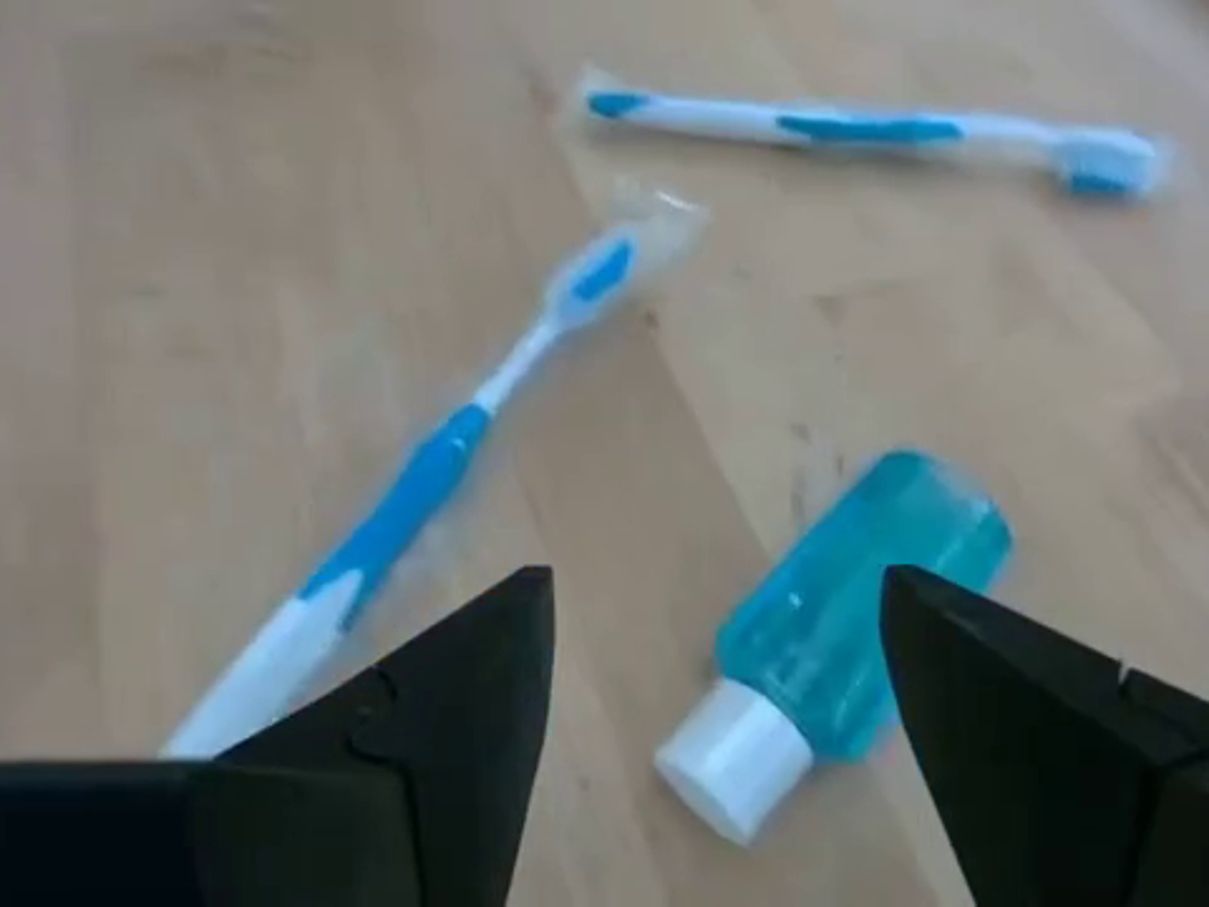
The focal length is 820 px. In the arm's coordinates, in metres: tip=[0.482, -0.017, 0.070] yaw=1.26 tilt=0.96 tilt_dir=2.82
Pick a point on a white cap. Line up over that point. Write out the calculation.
White cap: pixel (734, 759)
Spot straight below the gripper: (687, 720)
Gap right in the image ≈ 0.008 m
Gap up in the image ≈ -0.008 m
Image right, in the arm's axes = (cos(yaw), sin(yaw)) = (cos(1.26), sin(1.26)) = (0.306, 0.952)
Image up, in the arm's axes = (-sin(yaw), cos(yaw)) = (-0.952, 0.306)
Move = gap right * image right + gap up * image up = 0.008 * (0.306, 0.952) + (-0.008) * (-0.952, 0.306) = (0.010, 0.005) m
New position = tip + move = (0.482, -0.017) + (0.010, 0.005) = (0.492, -0.012) m
Length of the move = sqrt(0.010^2 + 0.005^2) = 0.011 m
Lined up before moving (within 0.02 m)? 0.011 < 0.02, so yes
